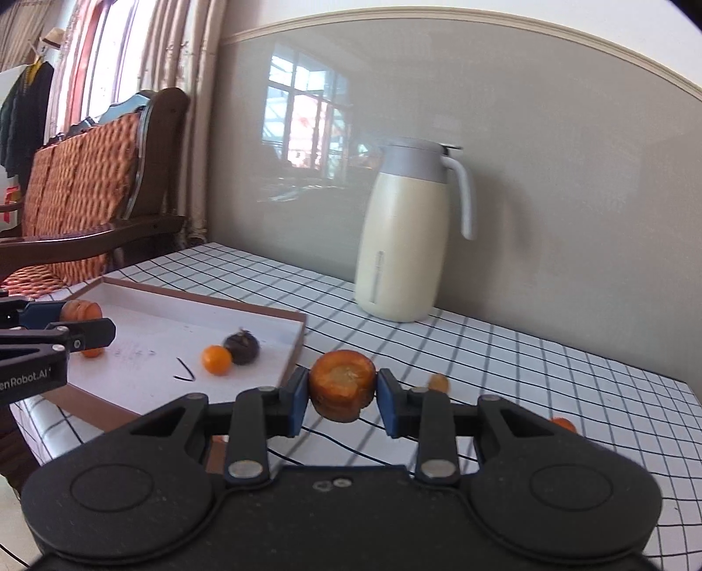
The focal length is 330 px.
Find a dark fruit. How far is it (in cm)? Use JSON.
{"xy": [242, 344], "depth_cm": 35.5}
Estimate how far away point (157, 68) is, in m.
0.655
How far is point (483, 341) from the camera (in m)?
0.481
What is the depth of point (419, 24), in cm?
45.3
